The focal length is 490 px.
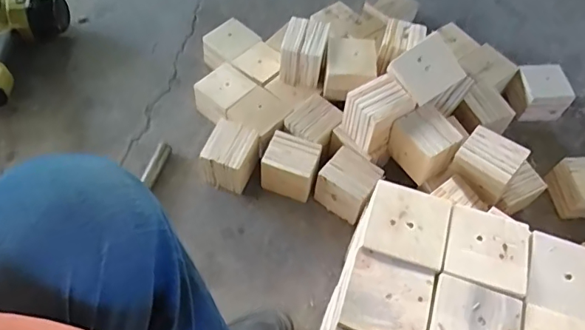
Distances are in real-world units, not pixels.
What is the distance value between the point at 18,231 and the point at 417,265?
38.9cm

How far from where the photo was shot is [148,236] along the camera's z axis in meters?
0.375

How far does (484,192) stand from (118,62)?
789mm

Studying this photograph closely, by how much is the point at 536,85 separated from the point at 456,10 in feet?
1.146

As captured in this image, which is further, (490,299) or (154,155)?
(154,155)

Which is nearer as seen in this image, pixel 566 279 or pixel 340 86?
pixel 566 279

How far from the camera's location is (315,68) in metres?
0.934

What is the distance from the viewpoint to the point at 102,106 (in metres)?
1.040

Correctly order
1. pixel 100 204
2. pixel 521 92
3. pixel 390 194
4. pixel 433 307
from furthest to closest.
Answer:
pixel 521 92 > pixel 390 194 > pixel 433 307 > pixel 100 204

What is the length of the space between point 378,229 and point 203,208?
0.427 m

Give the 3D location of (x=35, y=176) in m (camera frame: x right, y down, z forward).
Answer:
(-0.184, 0.008, 0.351)

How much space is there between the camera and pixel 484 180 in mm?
795

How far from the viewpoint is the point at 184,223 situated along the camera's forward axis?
2.872 ft

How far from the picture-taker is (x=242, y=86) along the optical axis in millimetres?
975

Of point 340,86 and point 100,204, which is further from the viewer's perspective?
point 340,86

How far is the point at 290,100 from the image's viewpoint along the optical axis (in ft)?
3.129

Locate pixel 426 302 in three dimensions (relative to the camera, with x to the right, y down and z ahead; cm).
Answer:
(14.1, 14.5, 51.7)

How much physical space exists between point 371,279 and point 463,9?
986 millimetres

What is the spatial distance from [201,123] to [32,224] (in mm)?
676

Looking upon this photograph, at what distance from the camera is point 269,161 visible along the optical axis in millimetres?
856

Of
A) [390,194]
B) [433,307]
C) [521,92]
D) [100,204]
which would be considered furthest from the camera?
[521,92]

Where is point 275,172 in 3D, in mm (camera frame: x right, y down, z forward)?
(-30, 12, 875)

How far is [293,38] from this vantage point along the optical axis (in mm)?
927
